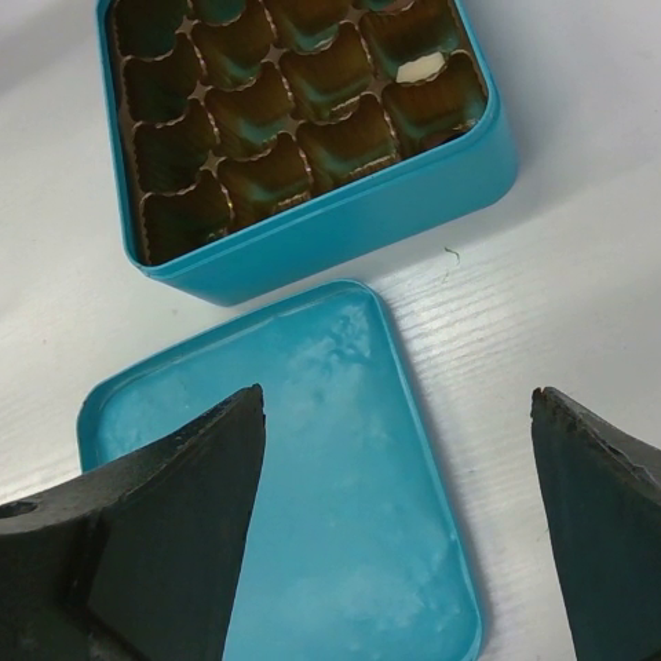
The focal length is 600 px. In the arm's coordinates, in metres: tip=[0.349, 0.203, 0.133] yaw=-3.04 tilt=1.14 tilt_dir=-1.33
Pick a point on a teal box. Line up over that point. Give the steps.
Teal box: pixel (313, 141)
Where the gripper would land: (476, 433)
Gap right in the picture ≈ -0.067 m
Gap up in the picture ≈ 0.134 m
Picture right, in the arm's axes = (cos(yaw), sin(yaw)) = (cos(-3.04), sin(-3.04)) = (-0.995, -0.101)
Picture up, in the arm's axes = (-sin(yaw), cos(yaw)) = (0.101, -0.995)
Move = gap right * picture right + gap up * picture up = -0.067 * (-0.995, -0.101) + 0.134 * (0.101, -0.995) = (0.080, -0.127) m
Target = tip + move = (0.349, 0.203) + (0.080, -0.127) = (0.429, 0.076) m
Distance to move = sqrt(0.080^2 + (-0.127)^2) = 0.150 m
Lined up already (within 0.02 m)? 0.150 >= 0.02, so no
